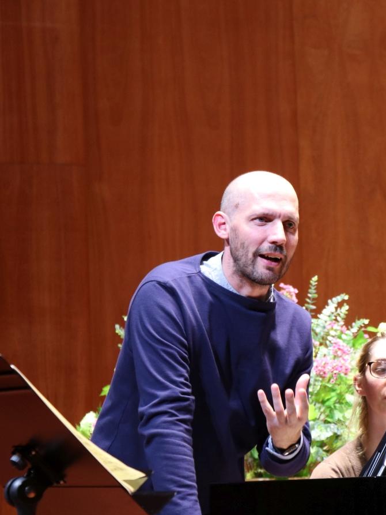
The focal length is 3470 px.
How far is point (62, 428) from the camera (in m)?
7.032
